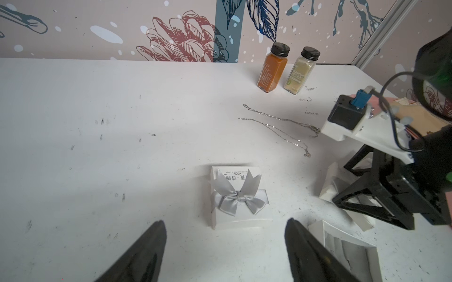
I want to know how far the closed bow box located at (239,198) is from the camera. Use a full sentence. The closed bow box located at (239,198) lies at roughly 20.4 cm from the camera.
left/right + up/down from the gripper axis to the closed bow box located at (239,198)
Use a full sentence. In gripper coordinates, pointing the fingers straight at the closed bow box located at (239,198) calls for a shift of 1.8 cm to the right and 6.9 cm down.
